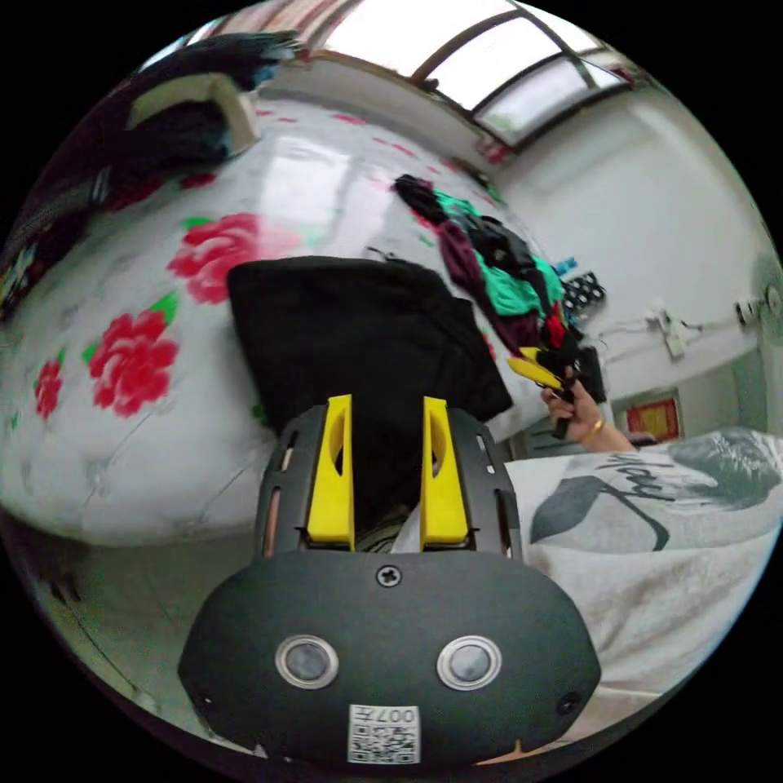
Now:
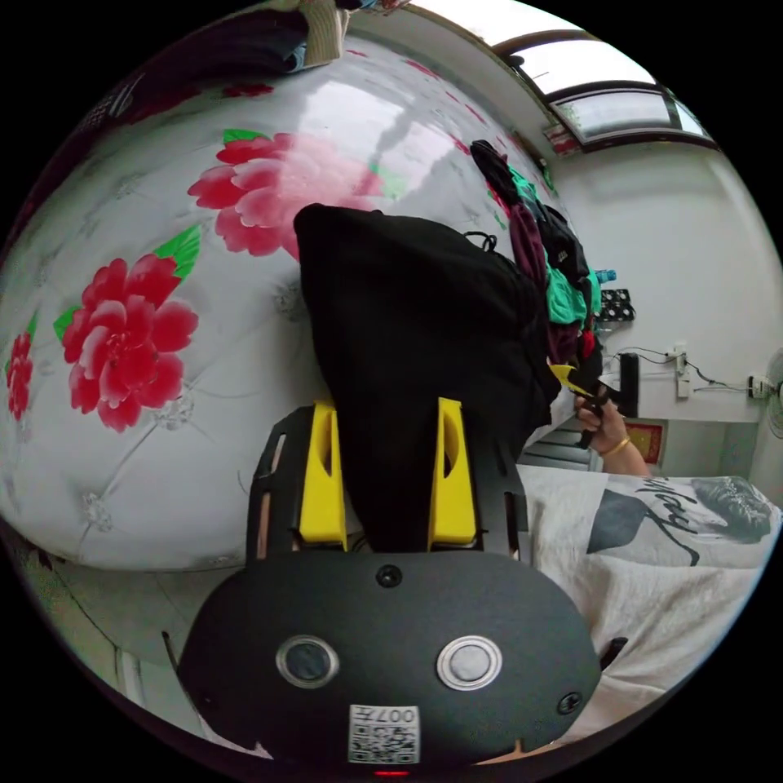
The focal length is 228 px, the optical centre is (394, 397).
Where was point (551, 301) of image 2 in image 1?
[494, 296]
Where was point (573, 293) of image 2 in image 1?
[519, 285]
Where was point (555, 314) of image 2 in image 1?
[503, 307]
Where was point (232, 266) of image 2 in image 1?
[200, 313]
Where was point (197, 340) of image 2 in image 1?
[178, 360]
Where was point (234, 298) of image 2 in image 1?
[202, 333]
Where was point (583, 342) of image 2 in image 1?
[549, 331]
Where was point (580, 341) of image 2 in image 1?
[544, 329]
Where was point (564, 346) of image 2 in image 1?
[525, 336]
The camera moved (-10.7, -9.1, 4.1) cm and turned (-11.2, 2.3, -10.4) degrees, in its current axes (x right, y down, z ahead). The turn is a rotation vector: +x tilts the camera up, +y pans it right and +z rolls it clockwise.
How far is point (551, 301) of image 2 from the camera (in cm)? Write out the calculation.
Match in image 1: (494, 296)
Lens distortion: too large to triangulate
Depth by eye ≈ 53.0 cm
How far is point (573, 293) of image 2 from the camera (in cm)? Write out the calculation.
Match in image 1: (519, 285)
Lens distortion: too large to triangulate
Depth by eye ≈ 57.1 cm
